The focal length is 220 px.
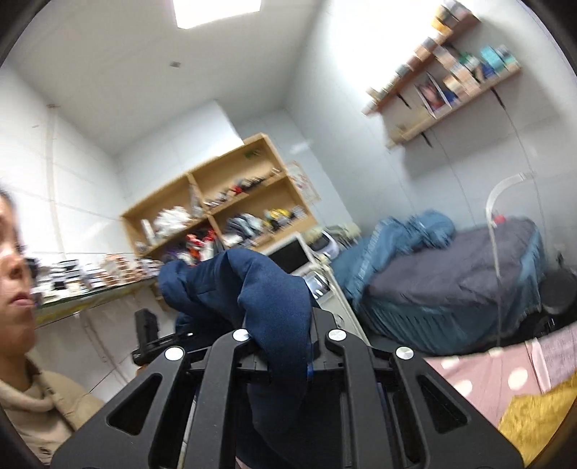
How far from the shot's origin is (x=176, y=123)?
5.795ft

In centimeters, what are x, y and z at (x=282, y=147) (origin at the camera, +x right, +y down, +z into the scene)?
(-5.7, -111.0, 268.8)

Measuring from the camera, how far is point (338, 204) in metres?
2.744

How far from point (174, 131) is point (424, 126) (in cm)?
209.3

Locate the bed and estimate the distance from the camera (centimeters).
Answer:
(451, 281), 89.1 centimeters

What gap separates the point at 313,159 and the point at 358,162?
77.3 centimetres

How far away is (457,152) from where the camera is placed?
3.614ft

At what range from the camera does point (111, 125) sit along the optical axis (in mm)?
1282

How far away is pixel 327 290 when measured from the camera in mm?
1476

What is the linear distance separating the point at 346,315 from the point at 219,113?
206.1 centimetres

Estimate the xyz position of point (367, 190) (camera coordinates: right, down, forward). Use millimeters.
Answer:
(853, -470, 2219)

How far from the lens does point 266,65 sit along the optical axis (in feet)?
5.673

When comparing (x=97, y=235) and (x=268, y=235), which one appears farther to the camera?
(x=268, y=235)

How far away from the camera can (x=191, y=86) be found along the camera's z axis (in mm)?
1520

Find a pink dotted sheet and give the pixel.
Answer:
(480, 375)

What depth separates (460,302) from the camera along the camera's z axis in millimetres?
782

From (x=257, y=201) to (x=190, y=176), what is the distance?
1.873 feet

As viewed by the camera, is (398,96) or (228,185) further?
(228,185)

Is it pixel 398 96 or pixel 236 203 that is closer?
pixel 398 96
